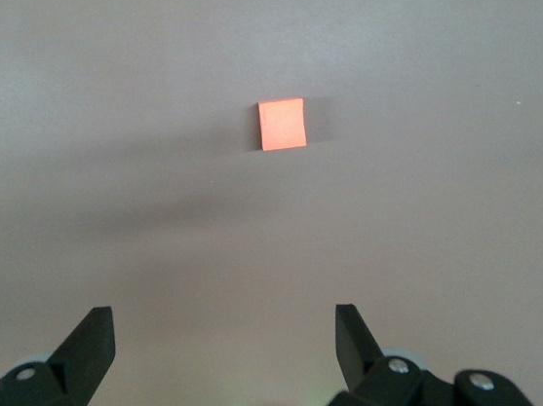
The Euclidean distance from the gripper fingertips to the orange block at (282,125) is 0.376 m.
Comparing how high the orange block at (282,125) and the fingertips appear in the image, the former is higher.
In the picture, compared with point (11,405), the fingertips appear higher.
